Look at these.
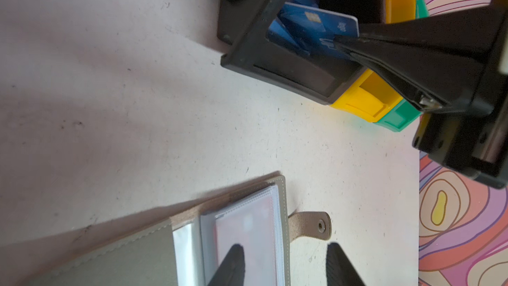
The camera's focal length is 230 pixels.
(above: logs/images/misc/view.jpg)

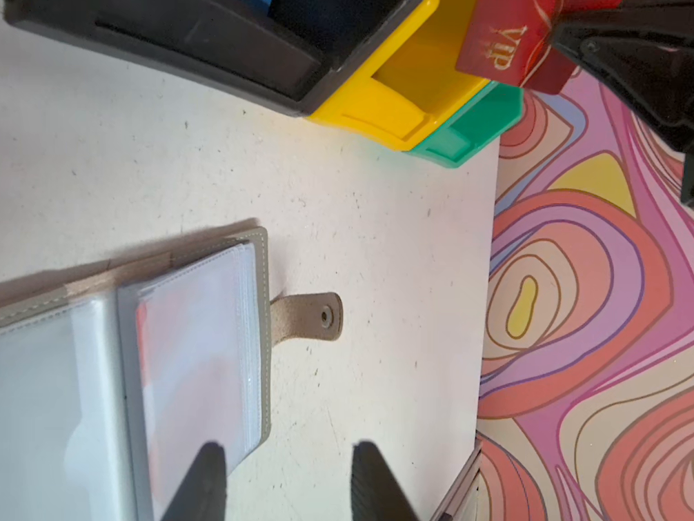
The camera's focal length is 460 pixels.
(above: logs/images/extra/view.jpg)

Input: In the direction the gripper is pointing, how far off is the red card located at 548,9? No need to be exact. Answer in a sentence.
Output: The remaining forward travel before the fingers are even with the red card located at 548,9 is 15 cm.
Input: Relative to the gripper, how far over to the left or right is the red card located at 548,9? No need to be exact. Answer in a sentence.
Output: The left/right gap between the gripper fingers and the red card located at 548,9 measures 12 cm right.
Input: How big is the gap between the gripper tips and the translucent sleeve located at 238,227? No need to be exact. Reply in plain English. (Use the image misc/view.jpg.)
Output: Straight-line range from the fingertips to the translucent sleeve located at 238,227: 7 cm.
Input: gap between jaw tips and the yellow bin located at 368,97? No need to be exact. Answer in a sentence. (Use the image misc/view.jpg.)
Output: The distance separating the yellow bin located at 368,97 from the fingertips is 20 cm.
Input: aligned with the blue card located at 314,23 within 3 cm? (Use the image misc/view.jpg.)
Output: Nope
